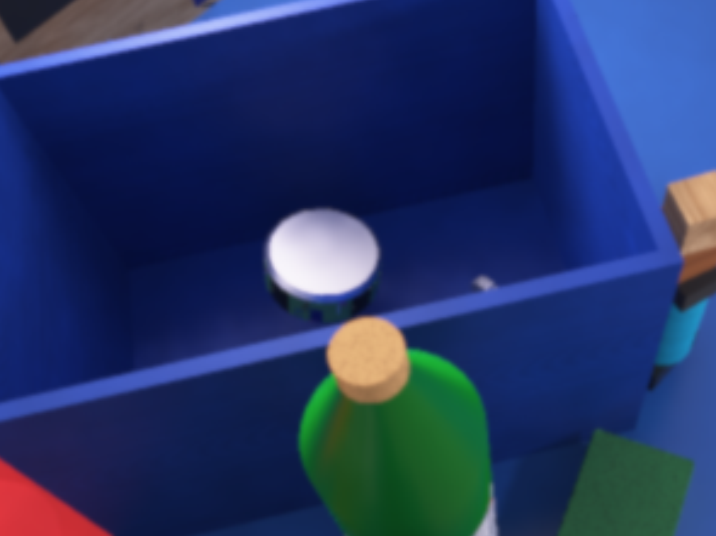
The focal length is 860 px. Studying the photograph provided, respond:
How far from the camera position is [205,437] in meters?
0.505

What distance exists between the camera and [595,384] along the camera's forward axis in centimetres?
54.0

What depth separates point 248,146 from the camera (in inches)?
26.70

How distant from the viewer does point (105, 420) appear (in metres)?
0.469

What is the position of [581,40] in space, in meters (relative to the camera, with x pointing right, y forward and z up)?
(0.138, 0.537, 0.140)

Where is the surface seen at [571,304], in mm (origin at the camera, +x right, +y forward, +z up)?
(114, 453, -19)

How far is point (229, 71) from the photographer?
61.9cm

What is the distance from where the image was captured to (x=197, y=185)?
703 mm

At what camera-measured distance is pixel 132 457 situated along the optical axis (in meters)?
0.509

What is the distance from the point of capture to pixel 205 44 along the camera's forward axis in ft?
1.966
